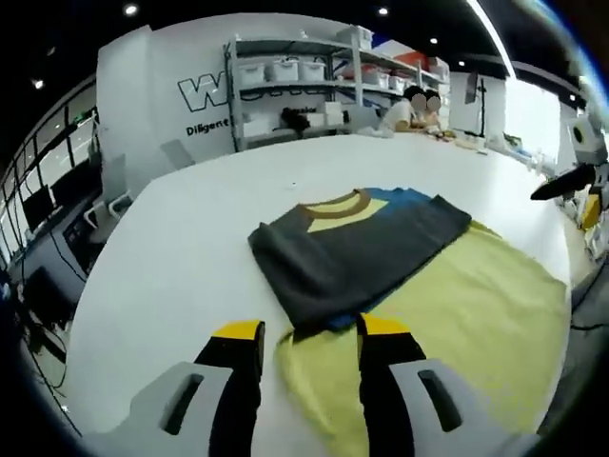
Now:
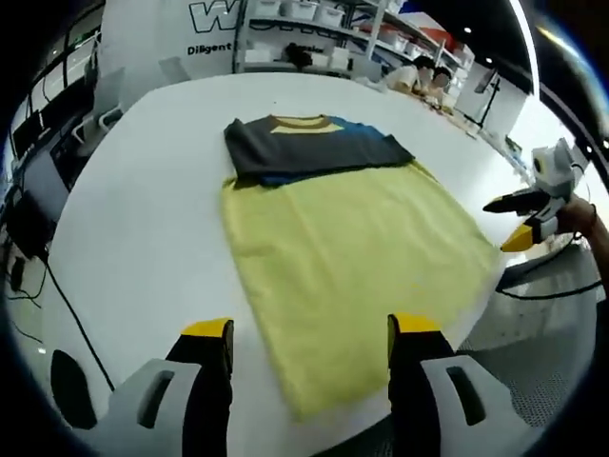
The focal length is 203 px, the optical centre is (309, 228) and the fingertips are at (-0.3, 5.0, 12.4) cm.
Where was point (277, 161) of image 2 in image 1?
[336, 285]
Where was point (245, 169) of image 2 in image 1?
[302, 314]
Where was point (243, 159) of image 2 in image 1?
[290, 293]
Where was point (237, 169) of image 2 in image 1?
[289, 314]
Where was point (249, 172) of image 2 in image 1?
[309, 319]
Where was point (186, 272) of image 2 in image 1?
out of view
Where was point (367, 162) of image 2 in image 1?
[435, 245]
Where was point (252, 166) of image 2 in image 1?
[307, 303]
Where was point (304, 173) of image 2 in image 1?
[375, 297]
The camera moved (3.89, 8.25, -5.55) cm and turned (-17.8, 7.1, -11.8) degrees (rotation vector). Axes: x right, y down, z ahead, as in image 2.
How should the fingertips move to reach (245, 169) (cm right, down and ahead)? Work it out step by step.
In image 1: (302, 314)
Lens distortion: too large to triangulate
Estimated depth ≈ 22.1 cm
Right of the camera ≈ -7.4 cm
Down from the camera ≈ -6.8 cm
Offset = (right, down, depth) - fingertips = (-7.4, -6.8, 22.1) - (-0.3, 5.0, 12.4) = (-7.1, -11.8, 9.7) cm
Between the fingers? no
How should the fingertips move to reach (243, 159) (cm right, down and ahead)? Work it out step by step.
In image 1: (290, 293)
Lens distortion: too large to triangulate
Estimated depth ≈ 24.0 cm
Right of the camera ≈ -8.5 cm
Down from the camera ≈ -8.8 cm
Offset = (right, down, depth) - fingertips = (-8.5, -8.8, 24.0) - (-0.3, 5.0, 12.4) = (-8.2, -13.8, 11.6) cm
Between the fingers? no
